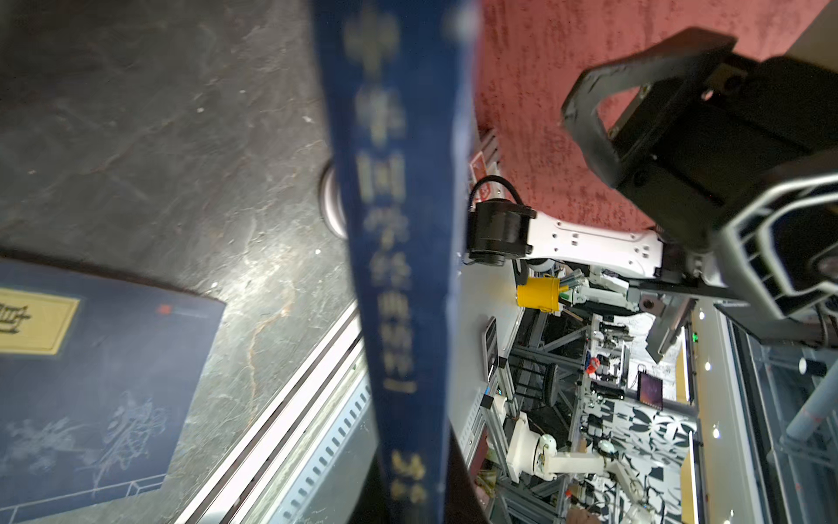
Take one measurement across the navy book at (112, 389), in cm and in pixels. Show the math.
Actual size ≈ 13.7 cm
Edges: (112, 279), (112, 499)
Size in pixels = 499 - 279 = 220 px
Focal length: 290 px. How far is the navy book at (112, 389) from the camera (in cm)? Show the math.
Depth = focal length * actual size / size in pixels = 290 * 13.7 / 220 = 18.1 cm
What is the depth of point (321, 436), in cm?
33.8
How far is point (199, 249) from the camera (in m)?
0.23
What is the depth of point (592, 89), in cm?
10.4
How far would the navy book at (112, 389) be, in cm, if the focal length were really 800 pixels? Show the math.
Depth = focal length * actual size / size in pixels = 800 * 13.7 / 220 = 49.8 cm
